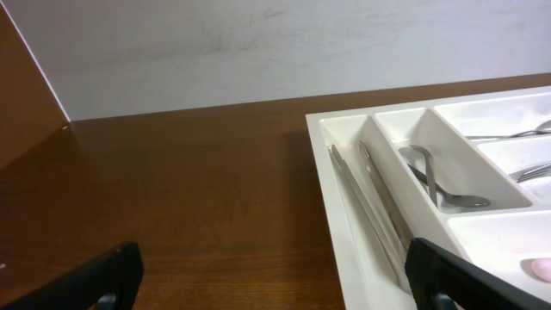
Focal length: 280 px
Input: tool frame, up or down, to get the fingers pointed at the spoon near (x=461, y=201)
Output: down
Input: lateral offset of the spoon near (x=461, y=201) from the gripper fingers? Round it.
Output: 8 inches to the right
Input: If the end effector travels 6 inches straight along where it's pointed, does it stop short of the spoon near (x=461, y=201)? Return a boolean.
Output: true
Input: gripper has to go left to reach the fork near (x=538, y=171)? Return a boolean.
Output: false
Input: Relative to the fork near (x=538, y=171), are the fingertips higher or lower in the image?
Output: lower
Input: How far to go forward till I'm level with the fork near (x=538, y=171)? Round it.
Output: 8 inches
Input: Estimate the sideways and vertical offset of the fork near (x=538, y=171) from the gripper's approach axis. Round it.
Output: 12 inches to the right, 3 inches down
